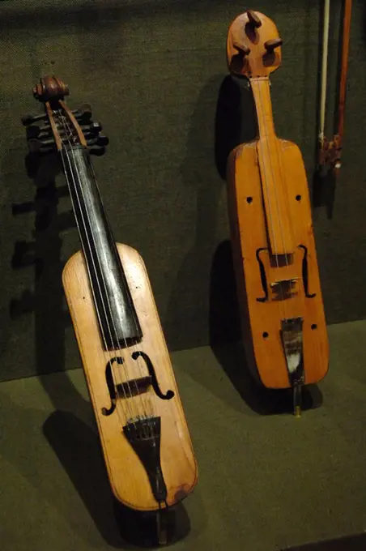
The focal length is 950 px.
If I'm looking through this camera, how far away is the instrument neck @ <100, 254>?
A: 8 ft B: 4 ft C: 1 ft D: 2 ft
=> B
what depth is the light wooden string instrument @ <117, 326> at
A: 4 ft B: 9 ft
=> A
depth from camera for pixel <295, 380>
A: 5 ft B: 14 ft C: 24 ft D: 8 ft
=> A
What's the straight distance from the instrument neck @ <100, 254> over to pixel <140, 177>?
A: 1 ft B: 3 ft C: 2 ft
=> A
